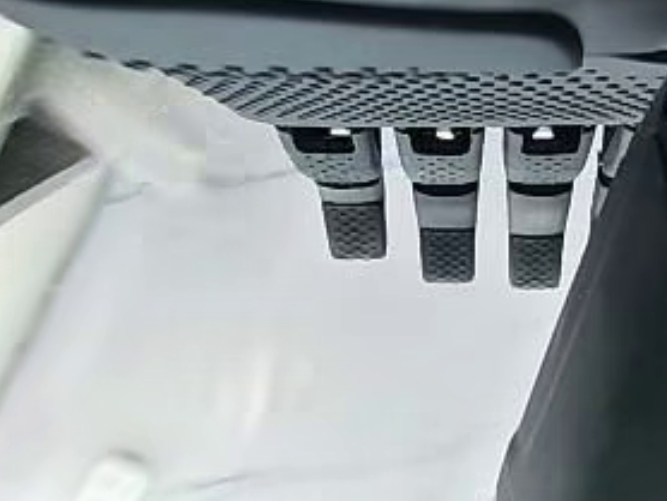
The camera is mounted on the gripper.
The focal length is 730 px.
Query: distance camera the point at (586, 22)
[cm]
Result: Approx. 6.0 cm
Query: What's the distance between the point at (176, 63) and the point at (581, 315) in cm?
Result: Approx. 4.7 cm
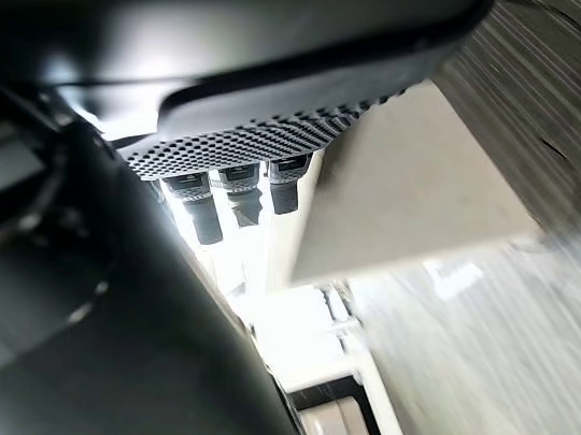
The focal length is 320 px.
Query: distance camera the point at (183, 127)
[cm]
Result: Approx. 7.4 cm
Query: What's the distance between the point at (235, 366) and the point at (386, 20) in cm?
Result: Approx. 7.9 cm
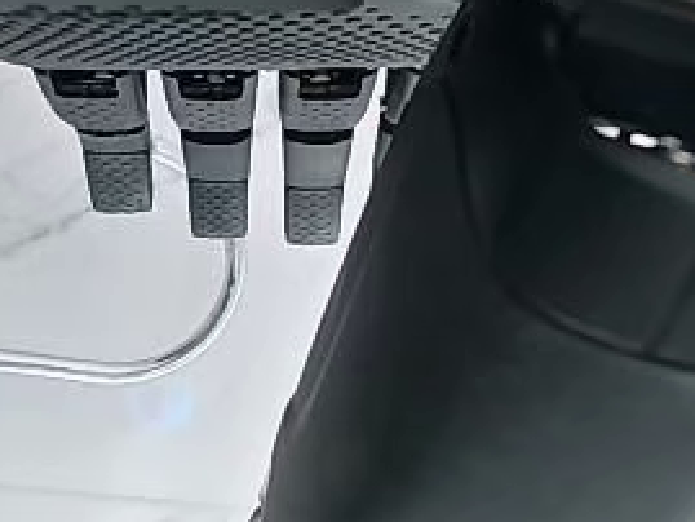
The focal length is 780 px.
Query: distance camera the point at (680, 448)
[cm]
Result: Approx. 6.4 cm
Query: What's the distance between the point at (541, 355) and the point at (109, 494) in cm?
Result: Approx. 72.0 cm
